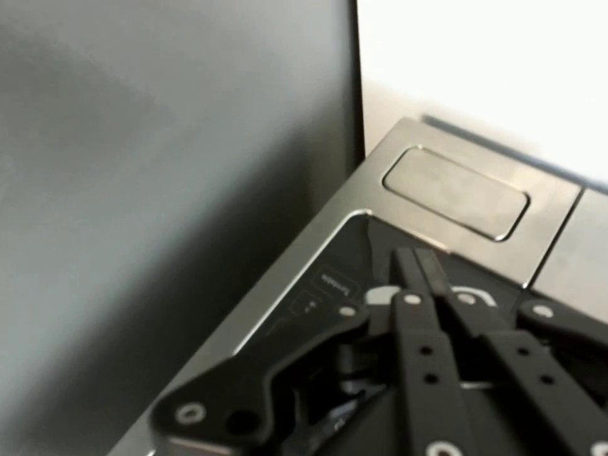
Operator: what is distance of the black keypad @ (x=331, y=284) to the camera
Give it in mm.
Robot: The depth is 201mm.
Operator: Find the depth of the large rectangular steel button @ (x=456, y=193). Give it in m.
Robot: I'd estimate 0.217m.
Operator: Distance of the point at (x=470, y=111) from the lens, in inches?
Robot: Roughly 9.2in.
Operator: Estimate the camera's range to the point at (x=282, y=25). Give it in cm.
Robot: It's roughly 22.8cm from the lens.
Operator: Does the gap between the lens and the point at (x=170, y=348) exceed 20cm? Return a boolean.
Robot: True
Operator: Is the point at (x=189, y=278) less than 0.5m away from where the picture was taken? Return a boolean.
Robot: True
